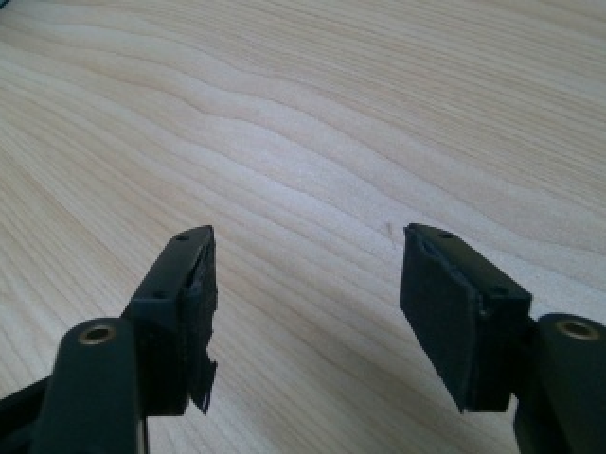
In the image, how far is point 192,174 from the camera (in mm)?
163

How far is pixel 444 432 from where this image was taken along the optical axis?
114 mm

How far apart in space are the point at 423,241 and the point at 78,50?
0.694 feet

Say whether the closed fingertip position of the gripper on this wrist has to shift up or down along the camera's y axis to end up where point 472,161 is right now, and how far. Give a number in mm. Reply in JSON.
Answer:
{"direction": "up", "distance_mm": 30}

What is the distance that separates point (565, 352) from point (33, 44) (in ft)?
0.900

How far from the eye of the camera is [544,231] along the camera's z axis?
5.34 inches

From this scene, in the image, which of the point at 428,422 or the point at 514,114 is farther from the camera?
the point at 514,114

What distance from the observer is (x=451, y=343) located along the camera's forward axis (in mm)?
80

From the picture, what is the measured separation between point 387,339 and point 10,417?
98mm

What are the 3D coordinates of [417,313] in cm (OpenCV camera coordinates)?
(2.6, 1.9, 9.5)

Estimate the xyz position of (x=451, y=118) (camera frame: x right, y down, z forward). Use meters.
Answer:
(0.056, -0.041, 0.159)

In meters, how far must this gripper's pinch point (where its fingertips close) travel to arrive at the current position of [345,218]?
0.038

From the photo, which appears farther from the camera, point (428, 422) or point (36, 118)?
point (36, 118)

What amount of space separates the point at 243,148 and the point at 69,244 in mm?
79

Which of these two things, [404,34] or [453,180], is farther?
[404,34]

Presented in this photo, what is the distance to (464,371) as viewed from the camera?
0.075 m

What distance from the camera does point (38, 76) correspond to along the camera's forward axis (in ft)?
0.676

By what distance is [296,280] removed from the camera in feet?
0.454

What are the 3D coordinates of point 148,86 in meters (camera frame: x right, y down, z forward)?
(-0.073, -0.067, 0.190)

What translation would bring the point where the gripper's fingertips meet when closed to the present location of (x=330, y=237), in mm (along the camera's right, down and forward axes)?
(9, -3, 31)

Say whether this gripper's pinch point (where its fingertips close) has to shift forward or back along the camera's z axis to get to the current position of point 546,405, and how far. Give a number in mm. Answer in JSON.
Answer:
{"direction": "back", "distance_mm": 49}

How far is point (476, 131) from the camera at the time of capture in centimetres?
15.5

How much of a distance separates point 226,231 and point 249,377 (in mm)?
52

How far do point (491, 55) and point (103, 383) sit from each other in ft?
0.586

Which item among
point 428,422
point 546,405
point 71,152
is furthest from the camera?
point 71,152

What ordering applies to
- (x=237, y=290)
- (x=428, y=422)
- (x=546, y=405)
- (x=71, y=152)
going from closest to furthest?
(x=546, y=405) < (x=428, y=422) < (x=237, y=290) < (x=71, y=152)

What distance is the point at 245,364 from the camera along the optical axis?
0.421 ft
